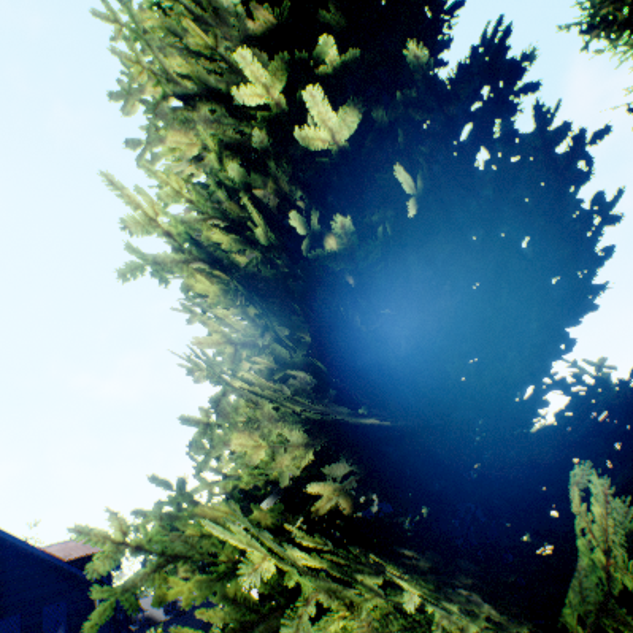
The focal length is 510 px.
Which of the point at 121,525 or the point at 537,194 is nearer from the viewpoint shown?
the point at 537,194

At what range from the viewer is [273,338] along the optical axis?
3.60m

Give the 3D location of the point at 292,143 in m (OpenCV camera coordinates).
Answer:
(-0.18, -1.28, 3.84)

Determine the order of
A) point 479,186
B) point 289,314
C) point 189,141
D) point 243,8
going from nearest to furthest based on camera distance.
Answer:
point 479,186, point 289,314, point 189,141, point 243,8

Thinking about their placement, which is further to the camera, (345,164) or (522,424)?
(345,164)

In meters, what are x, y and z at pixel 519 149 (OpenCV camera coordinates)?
(1.49, -1.22, 3.80)

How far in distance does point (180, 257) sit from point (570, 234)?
8.36 feet

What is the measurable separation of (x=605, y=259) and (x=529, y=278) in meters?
0.59

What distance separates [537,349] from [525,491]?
43.7 inches

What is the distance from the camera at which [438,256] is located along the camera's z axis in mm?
3958

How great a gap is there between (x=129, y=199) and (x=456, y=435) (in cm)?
265

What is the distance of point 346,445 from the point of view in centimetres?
349

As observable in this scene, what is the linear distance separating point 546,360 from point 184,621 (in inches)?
3501

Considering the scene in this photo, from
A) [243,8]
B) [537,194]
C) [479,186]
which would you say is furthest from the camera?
[243,8]

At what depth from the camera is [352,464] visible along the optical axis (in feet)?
11.7

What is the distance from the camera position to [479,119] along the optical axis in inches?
117

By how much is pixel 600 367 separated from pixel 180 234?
15.1 feet

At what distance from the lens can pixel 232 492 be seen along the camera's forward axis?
14.5ft

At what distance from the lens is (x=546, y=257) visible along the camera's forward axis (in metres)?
3.38

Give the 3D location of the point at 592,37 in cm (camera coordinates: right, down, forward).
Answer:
(630, -636, 1194)

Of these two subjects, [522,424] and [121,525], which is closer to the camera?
[522,424]

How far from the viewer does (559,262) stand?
11.2 ft

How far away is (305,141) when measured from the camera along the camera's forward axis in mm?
3232
